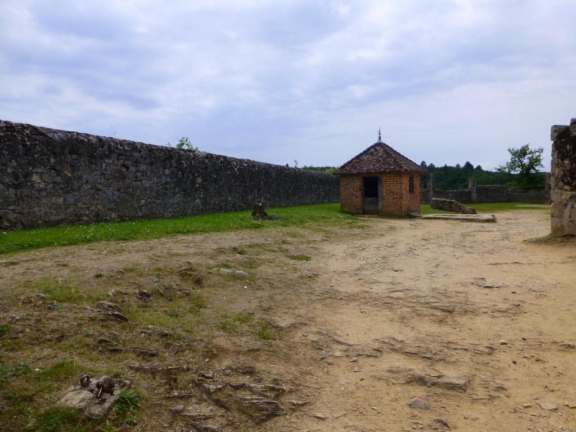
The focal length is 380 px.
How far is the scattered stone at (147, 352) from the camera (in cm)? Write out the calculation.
Edge pixels: (133, 349), (158, 354)
True span ≈ 24.5 cm
Apparent span = sqrt((158 - 133)^2 + (354 - 349)^2) = 25 px
Distance from the camera = focal length * true span / apparent span = 380 * 24.5 / 25 = 372.4 cm
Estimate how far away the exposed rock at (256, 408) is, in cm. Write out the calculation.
Edge pixels: (237, 408), (282, 410)
True span ≈ 38.5 cm
Apparent span = sqrt((282 - 237)^2 + (410 - 408)^2) = 45 px
Distance from the camera = focal length * true span / apparent span = 380 * 38.5 / 45 = 325.1 cm
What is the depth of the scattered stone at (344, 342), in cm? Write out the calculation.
Edge pixels: (332, 339), (352, 346)
True span ≈ 25.6 cm
Apparent span = sqrt((352 - 332)^2 + (346 - 339)^2) = 21 px
Distance from the camera = focal length * true span / apparent span = 380 * 25.6 / 21 = 463.2 cm
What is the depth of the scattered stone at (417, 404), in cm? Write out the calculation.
Edge pixels: (408, 402), (430, 407)
True span ≈ 20.0 cm
Apparent span = sqrt((430 - 408)^2 + (407 - 402)^2) = 23 px
Distance from the camera = focal length * true span / apparent span = 380 * 20.0 / 23 = 330.4 cm
